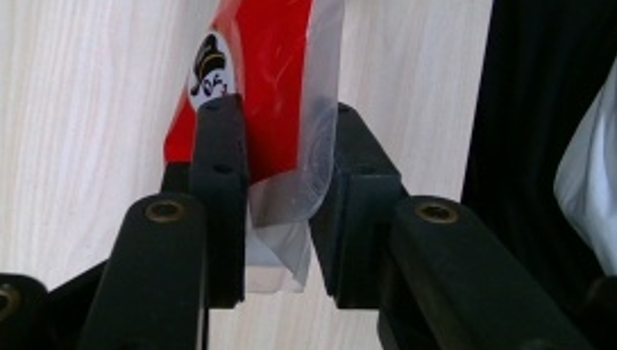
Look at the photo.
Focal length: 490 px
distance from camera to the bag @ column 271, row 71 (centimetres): 10.2
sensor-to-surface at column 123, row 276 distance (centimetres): 6.2
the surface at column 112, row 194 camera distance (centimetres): 34.7
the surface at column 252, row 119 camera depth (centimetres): 10.8
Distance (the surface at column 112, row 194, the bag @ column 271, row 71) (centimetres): 28.2
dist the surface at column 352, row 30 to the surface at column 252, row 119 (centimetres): 26.1
